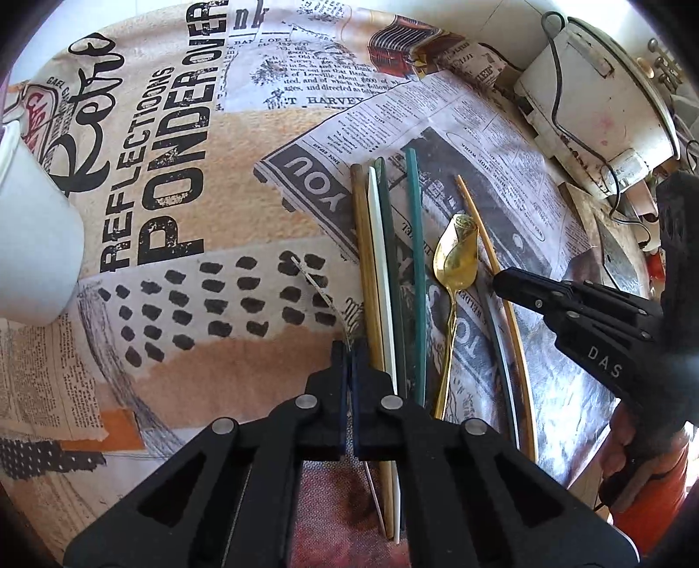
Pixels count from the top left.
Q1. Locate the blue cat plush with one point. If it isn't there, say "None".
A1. None

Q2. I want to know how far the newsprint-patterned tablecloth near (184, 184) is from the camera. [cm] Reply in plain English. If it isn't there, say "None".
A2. 13.0 cm from the camera.

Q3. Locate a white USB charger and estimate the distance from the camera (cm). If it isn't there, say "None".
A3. None

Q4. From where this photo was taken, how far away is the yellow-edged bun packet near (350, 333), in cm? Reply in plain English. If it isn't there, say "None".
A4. None

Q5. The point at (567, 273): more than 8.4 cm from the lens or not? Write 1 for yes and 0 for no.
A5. 1

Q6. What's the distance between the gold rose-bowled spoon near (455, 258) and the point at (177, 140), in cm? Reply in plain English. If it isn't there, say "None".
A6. I get 19.8 cm.

